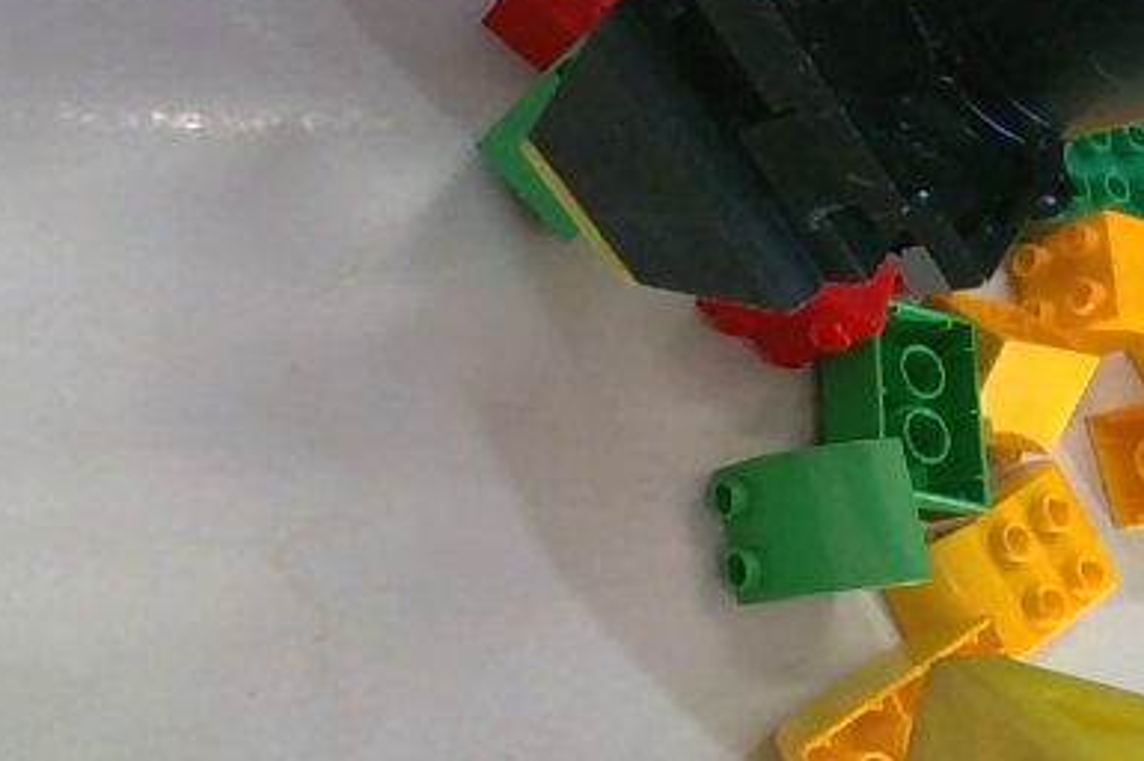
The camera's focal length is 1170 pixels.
Prompt: Does the green lego at (821, 518) measure wider than 60 mm?
A) No
B) Yes
Response: A)

Prompt: If we moved the red lego at (842, 319) instead of the camera, which way sideways would it need to go to be horizontally centred in the photo?
A) right
B) left
Response: B)

Prompt: Compared to the red lego at (842, 319), does the green brick at (1133, 167) lie to the left or the right in this wrist-camera image?
A) right
B) left
Response: A)

Prompt: I need the green brick at (1133, 167) at the green lego at (821, 518). Do I move it left or right in the picture?
A) left
B) right
Response: A)

Prompt: Up or down in the image: which way must the green brick at (1133, 167) move to reach the green lego at (821, 518)?
A) down
B) up
Response: A)

Prompt: If the robot picked up the red lego at (842, 319), which way would it have to carry it in the image to reach the green brick at (1133, 167), down or up?
A) down
B) up
Response: B)

